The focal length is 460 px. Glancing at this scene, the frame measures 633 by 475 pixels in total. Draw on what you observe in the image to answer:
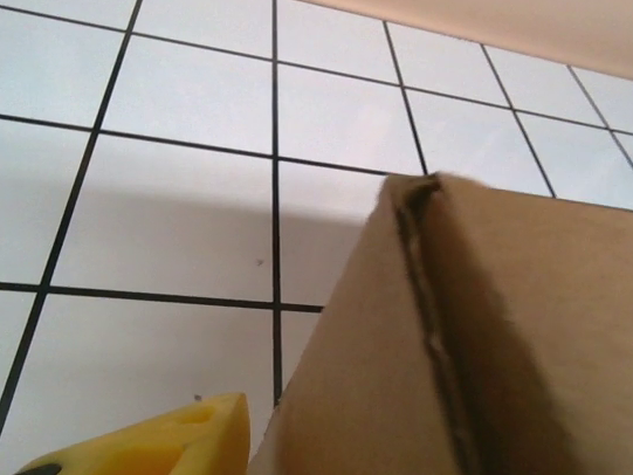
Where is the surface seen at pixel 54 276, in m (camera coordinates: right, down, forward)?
(-0.112, 0.017, 0.198)

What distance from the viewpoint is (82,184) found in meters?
0.231

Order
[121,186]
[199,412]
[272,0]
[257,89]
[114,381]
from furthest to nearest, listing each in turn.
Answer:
[272,0]
[257,89]
[121,186]
[114,381]
[199,412]

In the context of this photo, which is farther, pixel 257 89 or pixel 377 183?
pixel 257 89

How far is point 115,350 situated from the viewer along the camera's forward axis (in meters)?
0.186

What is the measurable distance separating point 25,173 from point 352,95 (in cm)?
21.3

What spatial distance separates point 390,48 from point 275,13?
0.099 m

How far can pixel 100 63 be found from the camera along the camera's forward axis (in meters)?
0.288

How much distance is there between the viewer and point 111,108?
0.876 ft

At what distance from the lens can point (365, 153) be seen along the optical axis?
30.0 cm

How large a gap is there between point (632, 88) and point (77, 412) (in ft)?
1.832

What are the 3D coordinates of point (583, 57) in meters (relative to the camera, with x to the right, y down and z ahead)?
(0.282, -0.190, 0.486)

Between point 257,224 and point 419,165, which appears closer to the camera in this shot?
point 257,224

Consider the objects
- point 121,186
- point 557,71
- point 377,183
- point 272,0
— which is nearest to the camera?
point 121,186

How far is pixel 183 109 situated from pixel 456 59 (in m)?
0.255

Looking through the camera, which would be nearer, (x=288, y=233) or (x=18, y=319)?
(x=18, y=319)

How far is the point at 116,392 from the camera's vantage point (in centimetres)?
17.7

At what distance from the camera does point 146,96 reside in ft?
0.921

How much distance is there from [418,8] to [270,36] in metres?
0.173

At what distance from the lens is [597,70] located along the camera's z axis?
1.565 ft

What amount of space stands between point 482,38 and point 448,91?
123 mm

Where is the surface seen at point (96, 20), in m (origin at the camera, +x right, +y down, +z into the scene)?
(-0.148, -0.146, 0.313)

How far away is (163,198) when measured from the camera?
0.238m
